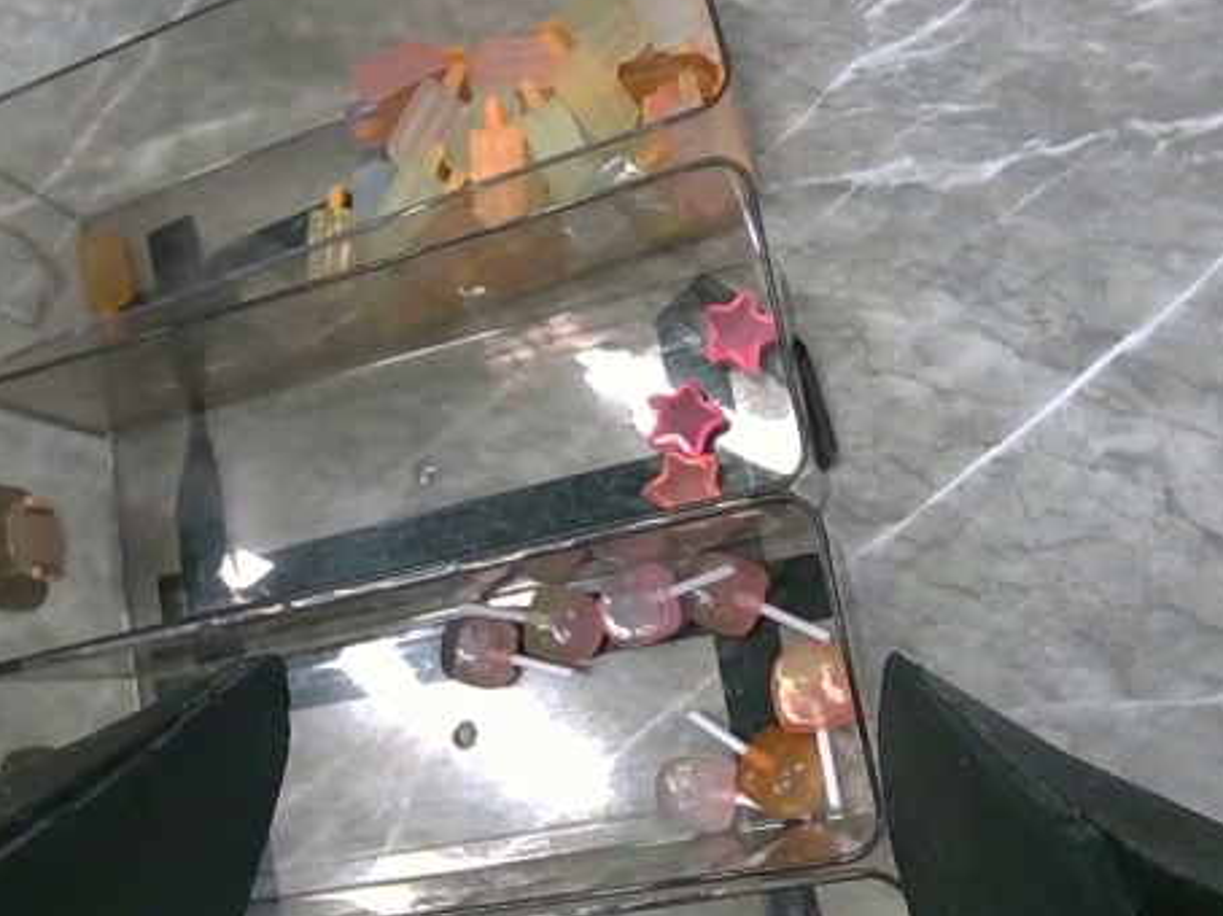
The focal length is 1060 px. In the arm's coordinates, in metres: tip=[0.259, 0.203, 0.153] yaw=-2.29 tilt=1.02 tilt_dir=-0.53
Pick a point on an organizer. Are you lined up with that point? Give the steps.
Organizer: pixel (49, 195)
Going straight down, the gripper lands at: (750, 686)
Gap right in the image ~ -0.241 m
Gap up in the image ~ 0.167 m
Image right, in the arm's axes = (cos(yaw), sin(yaw)) = (cos(-2.29), sin(-2.29)) = (-0.659, -0.752)
Image up, in the arm's axes = (-sin(yaw), cos(yaw)) = (0.752, -0.659)
Move = gap right * image right + gap up * image up = -0.241 * (-0.659, -0.752) + 0.167 * (0.752, -0.659) = (0.284, 0.071) m
Target = tip + move = (0.259, 0.203) + (0.284, 0.071) = (0.543, 0.274) m
Distance to move = sqrt(0.284**2 + 0.071**2) = 0.293 m
Lined up (within 0.02 m)? 0.293 >= 0.02, so no
